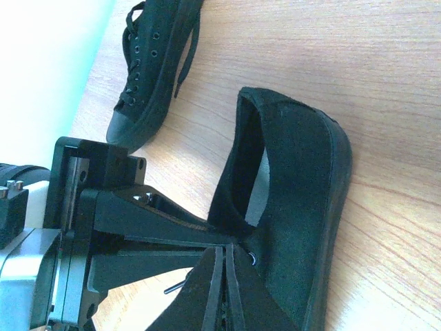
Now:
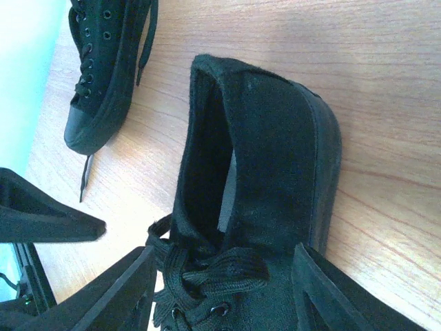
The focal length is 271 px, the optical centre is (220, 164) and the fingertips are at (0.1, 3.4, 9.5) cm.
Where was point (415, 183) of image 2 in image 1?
[409, 196]
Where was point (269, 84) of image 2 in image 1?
[297, 111]
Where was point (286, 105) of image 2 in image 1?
[310, 128]
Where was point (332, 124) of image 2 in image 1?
[345, 145]
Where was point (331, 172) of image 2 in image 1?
[342, 182]
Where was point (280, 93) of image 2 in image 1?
[305, 118]
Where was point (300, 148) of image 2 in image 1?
[318, 161]
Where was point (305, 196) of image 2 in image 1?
[321, 199]
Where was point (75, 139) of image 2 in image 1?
[117, 140]
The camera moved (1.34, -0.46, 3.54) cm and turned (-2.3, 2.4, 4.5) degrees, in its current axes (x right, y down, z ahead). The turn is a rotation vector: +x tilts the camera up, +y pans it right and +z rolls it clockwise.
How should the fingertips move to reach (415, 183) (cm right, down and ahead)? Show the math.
Match in image 1: (409, 196)
Lens distortion: small
With the camera's turn undone = (409, 196) rotated by (2.3, -2.4, -4.5) degrees = (394, 170)
Disparity in x = 394 − 415 = -21 px
Pixels from centre = 394 − 220 = 174 px
Depth = (focal length × move right − pixels from centre × move ahead) ÷ disparity = (271 × 1.34 − 174 × 3.54) ÷ (-21) = (363.14 − 615.96) ÷ (-21) = -252.82 ÷ (-21) = 12.0 cm
Right of the camera = (x − centre x) × depth ÷ focal length = (415 − 220) × 12.0 ÷ 271 = 8.6 cm
Down from the camera = (y − centre y) × depth ÷ focal length = (183 − 164) × 12.0 ÷ 271 = 0.8 cm
Offset = (right, down, depth) − fingertips = (8.6, 0.8, 12.0) − (0.1, 3.4, 9.5) = (8.5, -2.6, 2.5) cm
Would closing now pinch that exact spot? no
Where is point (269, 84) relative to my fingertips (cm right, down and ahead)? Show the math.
Match in image 1: (297, 111)
Lens distortion: small
With the camera's turn undone = (297, 111) rotated by (2.3, -2.4, -4.5) degrees = (281, 95)
Disparity in x = 281 − 269 = 12 px
Pixels from centre = 281 − 220 = 61 px
Depth = (focal length × move right − pixels from centre × move ahead) ÷ disparity = (271 × 1.34 − 61 × 3.54) ÷ 12 = (363.14 − 215.94) ÷ 12 = 147.2 ÷ 12 = 12.3 cm
Right of the camera = (x − centre x) × depth ÷ focal length = (269 − 220) × 12.3 ÷ 271 = 2.2 cm
Down from the camera = (y − centre y) × depth ÷ focal length = (84 − 164) × 12.3 ÷ 271 = -3.6 cm
Offset = (right, down, depth) − fingertips = (2.2, -3.6, 12.3) − (0.1, 3.4, 9.5) = (2.1, -7.0, 2.8) cm
Would closing now pinch that exact spot? no
